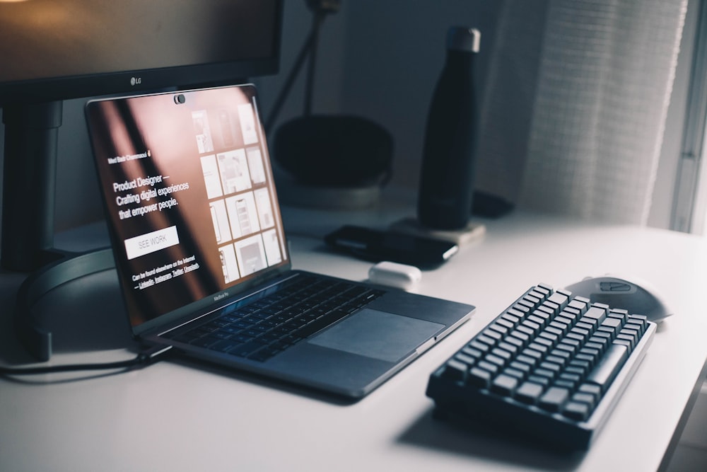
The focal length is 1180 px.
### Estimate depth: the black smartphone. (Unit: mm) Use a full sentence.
The black smartphone lies at roughly 1252 millimeters from the camera.

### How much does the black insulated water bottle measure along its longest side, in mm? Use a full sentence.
Measured along its longest side, the black insulated water bottle is about 225 millimeters.

